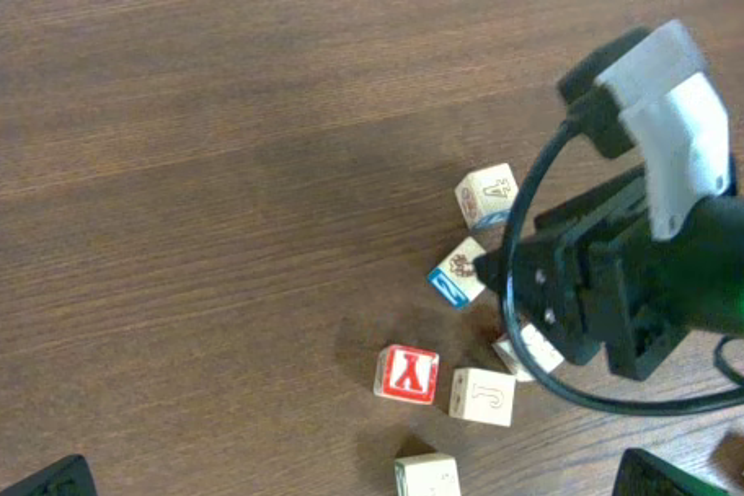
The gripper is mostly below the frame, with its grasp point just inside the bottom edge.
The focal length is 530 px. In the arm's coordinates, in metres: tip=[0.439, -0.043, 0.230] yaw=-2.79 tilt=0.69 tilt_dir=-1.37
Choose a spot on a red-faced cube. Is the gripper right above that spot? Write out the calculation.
Red-faced cube: pixel (407, 367)
Going straight down, the gripper lands at: (310, 436)
Error right in the picture ≈ 0.054 m
Error up in the picture ≈ 0.041 m
Picture right, in the arm's axes = (cos(yaw), sin(yaw)) = (cos(-2.79), sin(-2.79)) = (-0.939, -0.344)
Picture up, in the arm's axes = (-sin(yaw), cos(yaw)) = (0.344, -0.939)
Move = error right · picture right + error up · picture up = 0.054 · (-0.939, -0.344) + 0.041 · (0.344, -0.939) = (-0.037, -0.057) m
Goal = tip + move = (0.439, -0.043) + (-0.037, -0.057) = (0.402, -0.100) m
Length of the move = √((-0.037)² + (-0.057)²) = 0.068 m
Lined up (within 0.02 m)? 0.068 ≥ 0.02, so no
